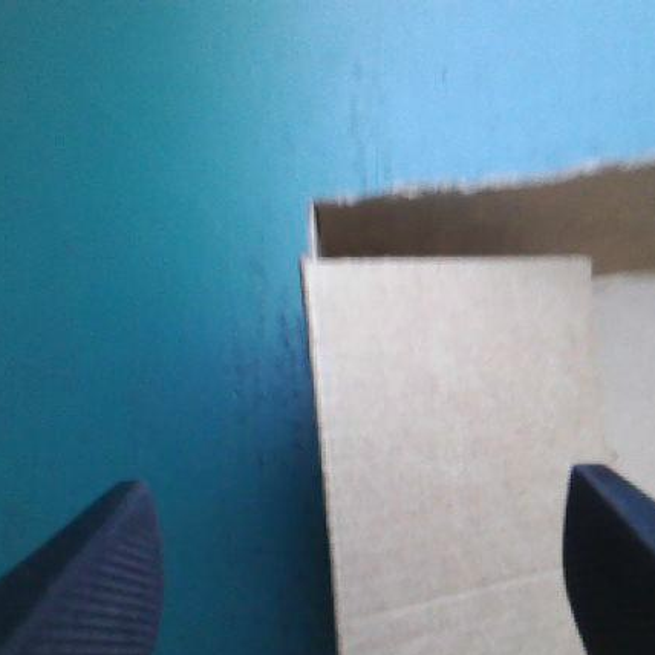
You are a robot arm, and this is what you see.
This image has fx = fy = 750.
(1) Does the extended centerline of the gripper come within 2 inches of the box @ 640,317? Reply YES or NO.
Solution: NO.
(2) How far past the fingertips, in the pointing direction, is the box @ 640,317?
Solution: About 7.4 inches.
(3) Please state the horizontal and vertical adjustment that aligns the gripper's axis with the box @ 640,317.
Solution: Right by 4.6 inches; down by 1.3 inches.
